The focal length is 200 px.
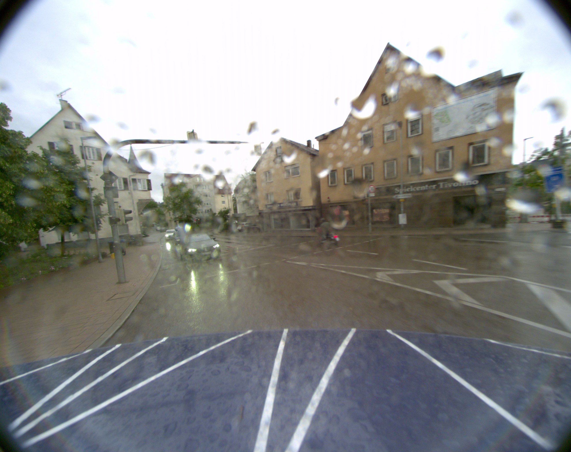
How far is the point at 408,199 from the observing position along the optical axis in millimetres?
15555

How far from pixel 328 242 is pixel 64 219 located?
17818 mm

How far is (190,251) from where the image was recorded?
11.1 meters

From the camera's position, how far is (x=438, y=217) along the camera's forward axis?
589 inches

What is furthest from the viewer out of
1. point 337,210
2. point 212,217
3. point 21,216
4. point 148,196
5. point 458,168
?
point 212,217

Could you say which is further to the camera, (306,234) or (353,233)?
(306,234)

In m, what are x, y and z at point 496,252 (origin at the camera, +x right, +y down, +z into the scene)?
(7.51, 0.85, 7.18)

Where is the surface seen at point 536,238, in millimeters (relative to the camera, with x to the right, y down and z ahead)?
(10634, 454, 8522)

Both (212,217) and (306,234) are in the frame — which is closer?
(306,234)

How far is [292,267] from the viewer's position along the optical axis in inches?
301

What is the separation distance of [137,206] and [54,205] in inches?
791

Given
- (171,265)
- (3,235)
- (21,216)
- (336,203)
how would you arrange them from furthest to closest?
(336,203) → (171,265) → (21,216) → (3,235)

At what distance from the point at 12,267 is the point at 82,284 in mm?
5803

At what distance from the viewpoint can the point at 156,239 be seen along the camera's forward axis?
32538mm

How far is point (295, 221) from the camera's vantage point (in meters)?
24.6

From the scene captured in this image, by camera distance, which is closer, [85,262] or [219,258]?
[219,258]

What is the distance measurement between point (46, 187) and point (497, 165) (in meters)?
23.3

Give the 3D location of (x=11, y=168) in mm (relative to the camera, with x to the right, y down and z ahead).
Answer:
(-11129, -2422, 8099)

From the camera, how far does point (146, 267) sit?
11.4 metres

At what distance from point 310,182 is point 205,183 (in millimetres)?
54423

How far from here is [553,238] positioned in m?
8.48

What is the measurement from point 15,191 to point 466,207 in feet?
83.5

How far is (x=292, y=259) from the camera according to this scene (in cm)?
915
